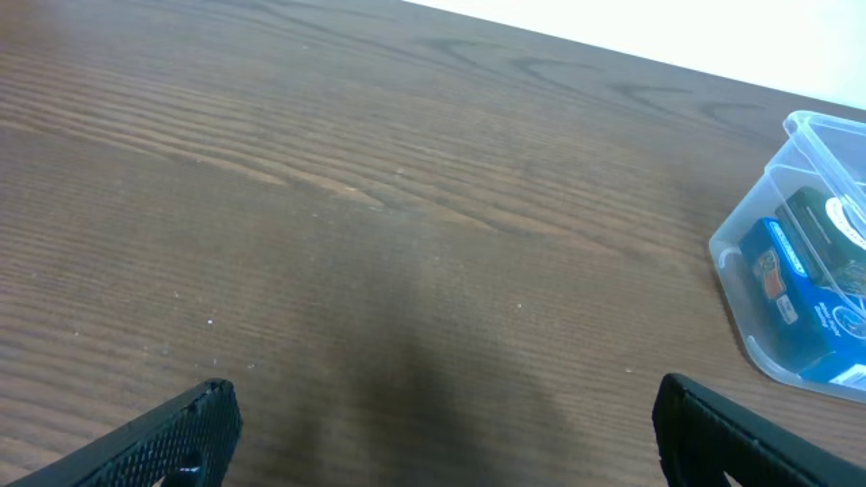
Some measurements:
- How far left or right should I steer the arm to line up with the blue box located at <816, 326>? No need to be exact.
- Right by 19 centimeters
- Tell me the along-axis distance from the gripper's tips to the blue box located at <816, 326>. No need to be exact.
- About 10 centimeters
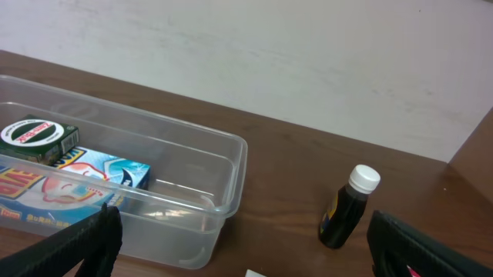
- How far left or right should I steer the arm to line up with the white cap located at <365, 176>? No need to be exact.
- Right by 13 centimeters
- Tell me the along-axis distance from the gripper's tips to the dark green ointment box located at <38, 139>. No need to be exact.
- About 17 centimeters
